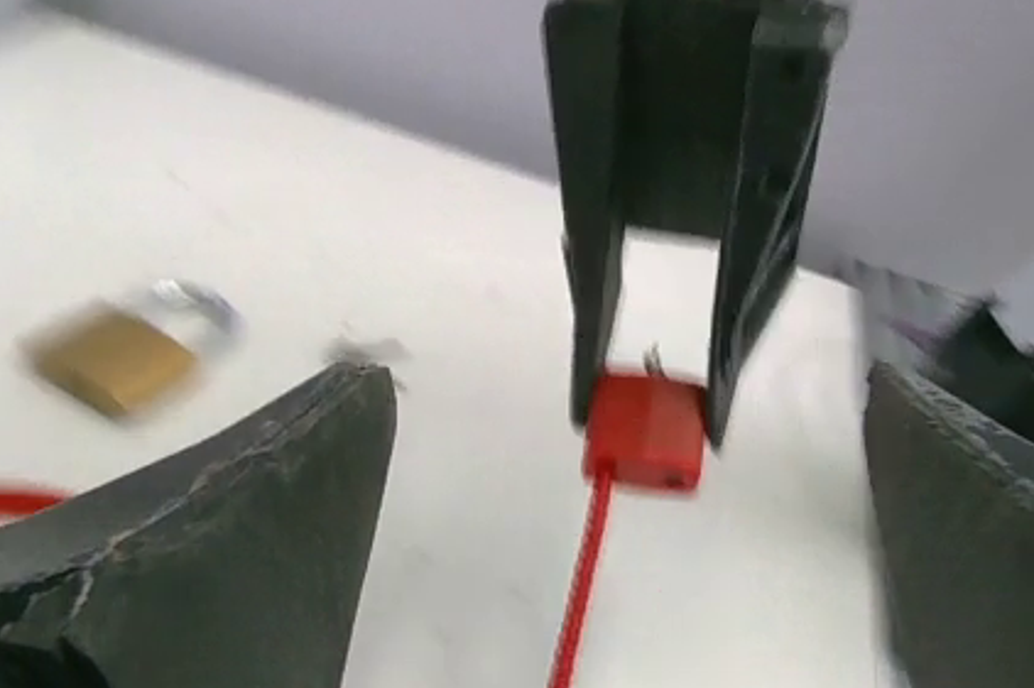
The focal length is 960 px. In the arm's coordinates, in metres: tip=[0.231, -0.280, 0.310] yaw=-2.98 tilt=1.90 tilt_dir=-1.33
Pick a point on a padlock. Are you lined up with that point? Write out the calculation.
Padlock: pixel (118, 356)
Spot straight below the gripper: below the image
Error right in the image ≈ -0.215 m
Error up in the image ≈ 0.272 m
Image right, in the arm's axes = (cos(yaw), sin(yaw)) = (cos(-2.98), sin(-2.98)) = (-0.987, -0.161)
Image up, in the arm's axes = (-sin(yaw), cos(yaw)) = (0.161, -0.987)
Move = error right × image right + error up × image up = -0.215 × (-0.987, -0.161) + 0.272 × (0.161, -0.987) = (0.256, -0.234) m
Target = tip + move = (0.231, -0.280) + (0.256, -0.234) = (0.487, -0.514) m
Distance to move = √(0.256² + (-0.234)²) = 0.347 m
Lined up (within 0.02 m)? 0.347 ≥ 0.02, so no
